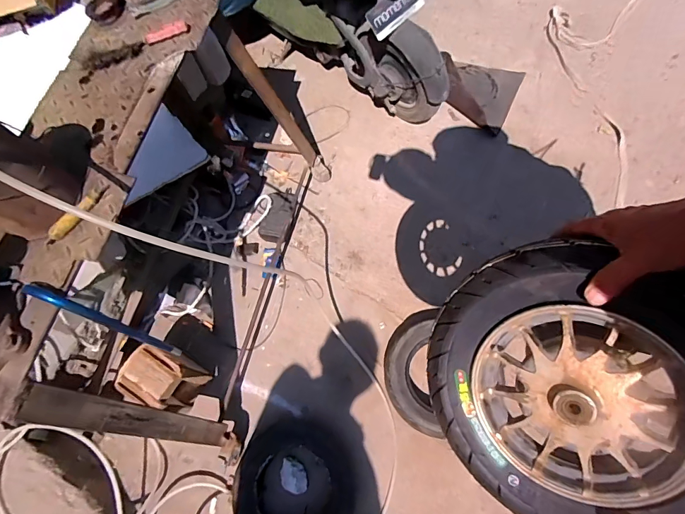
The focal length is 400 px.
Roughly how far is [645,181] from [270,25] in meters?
1.525

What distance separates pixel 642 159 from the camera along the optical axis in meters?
1.379

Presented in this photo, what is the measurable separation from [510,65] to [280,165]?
992 mm

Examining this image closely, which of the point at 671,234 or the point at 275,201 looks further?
the point at 275,201

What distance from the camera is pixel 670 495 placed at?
38.1 centimetres

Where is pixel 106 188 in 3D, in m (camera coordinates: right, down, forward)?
(-0.413, -0.120, 0.692)

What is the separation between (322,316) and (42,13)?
1.360m

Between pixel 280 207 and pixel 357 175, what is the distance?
318mm

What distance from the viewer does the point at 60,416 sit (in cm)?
64.8

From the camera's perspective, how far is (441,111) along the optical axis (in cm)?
152.9

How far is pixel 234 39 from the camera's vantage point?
3.029 ft

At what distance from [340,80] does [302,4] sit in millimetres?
307

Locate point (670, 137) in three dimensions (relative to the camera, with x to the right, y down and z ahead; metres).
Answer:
(1.160, -0.423, 1.398)

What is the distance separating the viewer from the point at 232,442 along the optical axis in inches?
42.41

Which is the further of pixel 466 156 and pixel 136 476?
pixel 466 156

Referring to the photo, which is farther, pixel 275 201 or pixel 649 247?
pixel 275 201

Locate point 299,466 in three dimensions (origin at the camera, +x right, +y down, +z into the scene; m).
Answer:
(-0.118, 0.576, 1.088)

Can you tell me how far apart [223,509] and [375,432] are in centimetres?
45.8

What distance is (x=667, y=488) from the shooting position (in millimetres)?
384

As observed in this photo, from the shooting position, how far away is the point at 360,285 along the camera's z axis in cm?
130.3

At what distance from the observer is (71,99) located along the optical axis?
0.794 m

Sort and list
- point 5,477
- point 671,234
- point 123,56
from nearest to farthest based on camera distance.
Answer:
point 671,234 < point 123,56 < point 5,477

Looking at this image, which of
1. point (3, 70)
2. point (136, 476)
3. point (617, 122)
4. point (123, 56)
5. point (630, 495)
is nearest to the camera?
point (630, 495)
